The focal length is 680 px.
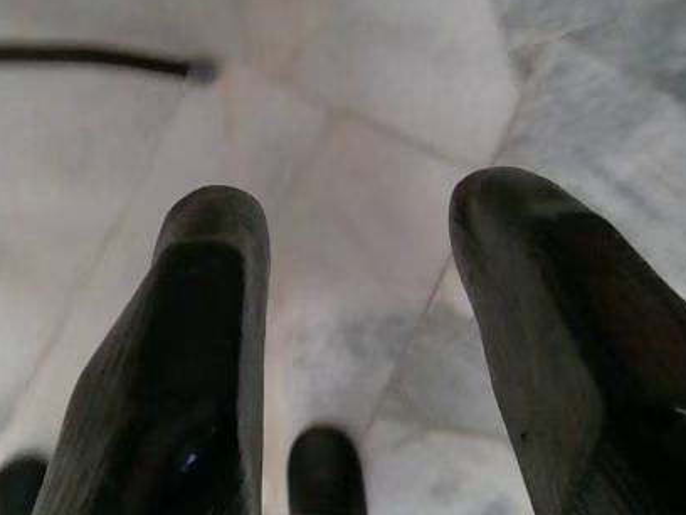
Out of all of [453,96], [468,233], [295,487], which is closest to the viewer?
[468,233]

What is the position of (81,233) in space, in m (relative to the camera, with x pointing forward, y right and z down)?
(0.665, -0.264, -0.024)

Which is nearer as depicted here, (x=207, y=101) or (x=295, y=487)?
(x=295, y=487)

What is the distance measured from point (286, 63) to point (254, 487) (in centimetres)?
65.1

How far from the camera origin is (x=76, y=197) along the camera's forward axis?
670 mm

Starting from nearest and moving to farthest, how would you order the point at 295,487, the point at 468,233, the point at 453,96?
the point at 468,233, the point at 295,487, the point at 453,96

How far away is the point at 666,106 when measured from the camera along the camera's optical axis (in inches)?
26.70

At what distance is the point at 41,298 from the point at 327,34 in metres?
0.394

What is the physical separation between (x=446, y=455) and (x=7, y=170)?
20.47 inches

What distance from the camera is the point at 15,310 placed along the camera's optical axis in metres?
0.657

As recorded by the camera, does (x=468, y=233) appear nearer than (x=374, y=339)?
Yes

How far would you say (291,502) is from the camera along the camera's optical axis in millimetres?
612

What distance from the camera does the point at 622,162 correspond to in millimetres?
673

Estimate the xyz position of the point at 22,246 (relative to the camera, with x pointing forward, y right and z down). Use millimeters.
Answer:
(664, -325, -10)

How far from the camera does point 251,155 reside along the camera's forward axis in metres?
0.675

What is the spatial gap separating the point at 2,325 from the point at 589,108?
621mm

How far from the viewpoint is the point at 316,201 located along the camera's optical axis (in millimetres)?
669

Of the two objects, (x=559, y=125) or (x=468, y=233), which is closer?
(x=468, y=233)

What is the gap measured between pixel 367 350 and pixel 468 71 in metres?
0.295

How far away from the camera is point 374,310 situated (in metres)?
0.657

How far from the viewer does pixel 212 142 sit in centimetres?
67.6

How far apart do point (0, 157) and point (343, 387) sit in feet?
1.390

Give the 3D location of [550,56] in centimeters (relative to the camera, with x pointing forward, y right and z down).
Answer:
(68.4, 20.7, -20.1)
